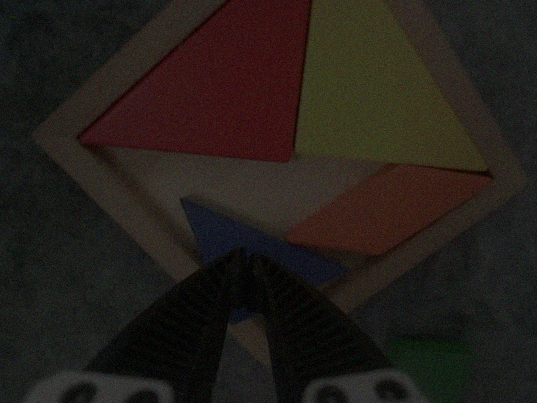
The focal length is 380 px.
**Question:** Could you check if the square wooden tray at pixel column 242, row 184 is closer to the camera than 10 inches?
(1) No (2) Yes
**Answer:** (2)

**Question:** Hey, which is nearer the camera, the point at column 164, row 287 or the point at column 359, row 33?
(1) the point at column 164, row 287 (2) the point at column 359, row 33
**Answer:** (2)

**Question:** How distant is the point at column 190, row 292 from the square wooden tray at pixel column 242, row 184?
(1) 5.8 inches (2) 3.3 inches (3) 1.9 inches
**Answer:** (3)

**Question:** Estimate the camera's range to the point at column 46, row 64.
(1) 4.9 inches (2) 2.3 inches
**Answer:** (1)

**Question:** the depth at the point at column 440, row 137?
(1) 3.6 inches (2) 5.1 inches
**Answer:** (2)

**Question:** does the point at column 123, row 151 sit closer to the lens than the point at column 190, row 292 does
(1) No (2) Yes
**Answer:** (1)

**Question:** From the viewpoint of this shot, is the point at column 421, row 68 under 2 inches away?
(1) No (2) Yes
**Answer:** (1)

